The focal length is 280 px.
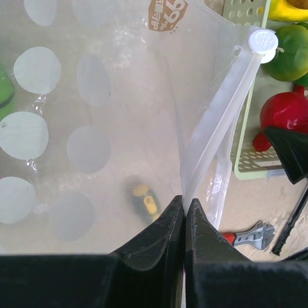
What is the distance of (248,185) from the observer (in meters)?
0.47

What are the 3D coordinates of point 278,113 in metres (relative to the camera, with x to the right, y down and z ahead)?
(0.162, -0.053, 0.338)

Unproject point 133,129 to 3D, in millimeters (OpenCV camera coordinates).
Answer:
(-22, -29, 338)

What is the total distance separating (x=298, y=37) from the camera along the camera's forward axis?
330 millimetres

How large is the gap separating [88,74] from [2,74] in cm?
7.3

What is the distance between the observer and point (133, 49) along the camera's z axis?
1.017ft

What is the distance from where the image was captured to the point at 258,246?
1.745 feet

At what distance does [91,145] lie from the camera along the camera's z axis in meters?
0.32

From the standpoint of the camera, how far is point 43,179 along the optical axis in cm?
30.9

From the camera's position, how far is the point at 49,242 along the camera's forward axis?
33.4 centimetres

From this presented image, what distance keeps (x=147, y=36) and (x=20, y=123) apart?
158mm

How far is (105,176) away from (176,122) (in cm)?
11.2

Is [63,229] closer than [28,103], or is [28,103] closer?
[28,103]

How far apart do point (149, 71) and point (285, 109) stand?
0.18 metres

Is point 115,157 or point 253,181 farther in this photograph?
point 253,181

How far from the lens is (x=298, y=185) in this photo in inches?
21.85

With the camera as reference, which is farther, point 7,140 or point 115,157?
point 115,157
